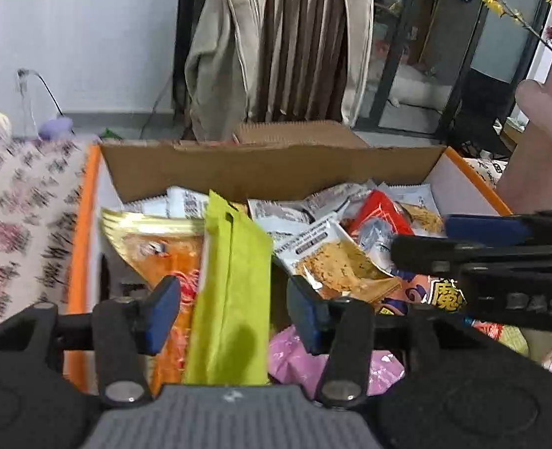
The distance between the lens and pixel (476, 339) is 0.08 meters.
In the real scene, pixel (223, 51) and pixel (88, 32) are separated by 0.77 meters, point to point.
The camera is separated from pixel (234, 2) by 0.77 meters.
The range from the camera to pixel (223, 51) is 0.86 meters.
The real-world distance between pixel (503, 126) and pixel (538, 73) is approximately 0.50 meters.
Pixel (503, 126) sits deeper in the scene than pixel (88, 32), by 0.83 meters.
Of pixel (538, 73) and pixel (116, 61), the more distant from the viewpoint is pixel (538, 73).
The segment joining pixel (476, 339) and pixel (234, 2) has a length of 0.90 meters.
